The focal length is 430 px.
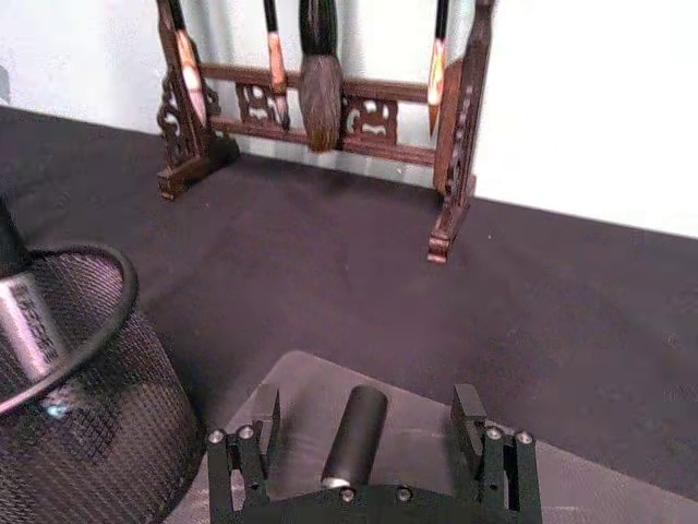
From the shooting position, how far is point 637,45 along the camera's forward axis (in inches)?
10.53

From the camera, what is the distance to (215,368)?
242 millimetres

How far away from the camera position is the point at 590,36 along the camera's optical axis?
276 mm

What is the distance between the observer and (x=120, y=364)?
14.5 centimetres

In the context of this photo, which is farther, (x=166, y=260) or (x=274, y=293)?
(x=166, y=260)

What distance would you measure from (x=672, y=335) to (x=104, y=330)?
0.284 metres

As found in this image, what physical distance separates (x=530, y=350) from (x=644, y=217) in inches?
6.68

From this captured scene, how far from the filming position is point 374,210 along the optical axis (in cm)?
36.5

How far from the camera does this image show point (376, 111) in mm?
314

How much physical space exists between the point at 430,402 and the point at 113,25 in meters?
0.501

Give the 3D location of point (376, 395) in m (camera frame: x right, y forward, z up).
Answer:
(0.014, 0.204, -0.063)

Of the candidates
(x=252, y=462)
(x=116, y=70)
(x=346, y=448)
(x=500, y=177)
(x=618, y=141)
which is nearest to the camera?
(x=252, y=462)

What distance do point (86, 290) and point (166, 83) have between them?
0.244m

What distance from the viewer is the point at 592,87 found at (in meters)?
0.291

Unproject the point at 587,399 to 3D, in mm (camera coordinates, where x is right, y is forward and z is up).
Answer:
(121, 214, -69)

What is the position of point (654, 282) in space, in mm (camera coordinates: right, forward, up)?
(202, 278, -13)

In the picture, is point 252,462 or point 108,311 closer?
point 252,462

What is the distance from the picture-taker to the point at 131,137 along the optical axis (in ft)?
1.708

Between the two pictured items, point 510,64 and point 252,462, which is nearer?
point 252,462

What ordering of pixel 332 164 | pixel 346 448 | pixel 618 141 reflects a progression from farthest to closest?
pixel 332 164
pixel 618 141
pixel 346 448

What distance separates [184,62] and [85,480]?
308 mm

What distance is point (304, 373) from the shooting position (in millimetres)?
236

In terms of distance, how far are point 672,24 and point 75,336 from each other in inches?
14.29
